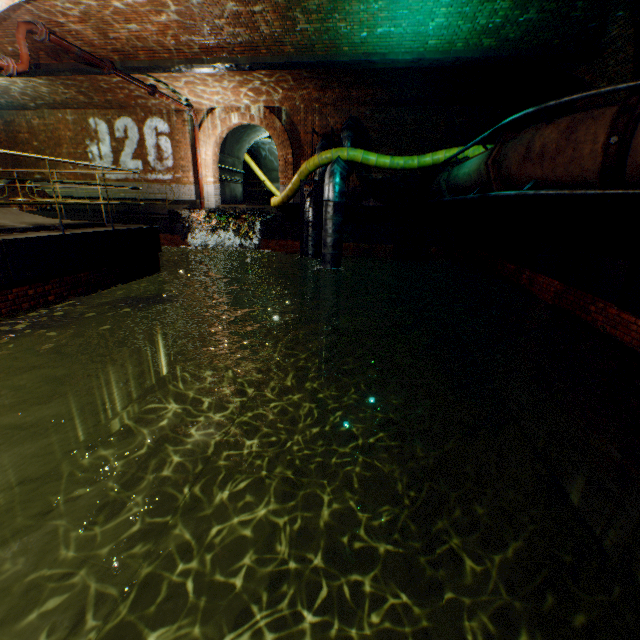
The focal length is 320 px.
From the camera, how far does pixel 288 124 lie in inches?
535

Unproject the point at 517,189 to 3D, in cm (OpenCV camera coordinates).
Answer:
(320, -212, 519)

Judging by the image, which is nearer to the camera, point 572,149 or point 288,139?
point 572,149

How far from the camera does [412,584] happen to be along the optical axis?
531 centimetres

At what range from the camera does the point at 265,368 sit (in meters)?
11.8

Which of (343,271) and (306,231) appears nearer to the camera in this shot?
(306,231)

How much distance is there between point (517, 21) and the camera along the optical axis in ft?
23.2

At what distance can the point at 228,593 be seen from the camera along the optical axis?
5250 millimetres

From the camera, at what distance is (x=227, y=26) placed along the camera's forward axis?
25.4 feet

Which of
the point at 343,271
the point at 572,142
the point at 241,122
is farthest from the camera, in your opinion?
the point at 241,122

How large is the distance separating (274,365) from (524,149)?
9.88 m

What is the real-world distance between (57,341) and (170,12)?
7781 mm

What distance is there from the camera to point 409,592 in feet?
17.1

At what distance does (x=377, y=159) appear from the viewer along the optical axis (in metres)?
10.5

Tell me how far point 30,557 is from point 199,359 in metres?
7.57

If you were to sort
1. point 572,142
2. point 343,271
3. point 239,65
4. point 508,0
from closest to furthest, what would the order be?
point 572,142 < point 508,0 < point 239,65 < point 343,271

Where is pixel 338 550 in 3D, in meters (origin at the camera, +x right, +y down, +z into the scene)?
(0.34, 4.29, 5.95)

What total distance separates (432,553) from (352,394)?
5432 mm

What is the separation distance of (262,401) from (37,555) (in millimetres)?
5764

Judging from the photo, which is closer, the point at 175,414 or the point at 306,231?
the point at 175,414

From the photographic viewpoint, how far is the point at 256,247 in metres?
13.3

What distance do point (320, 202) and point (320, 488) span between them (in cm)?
887

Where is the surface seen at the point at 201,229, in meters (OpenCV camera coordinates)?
(-4.92, -3.76, 13.29)
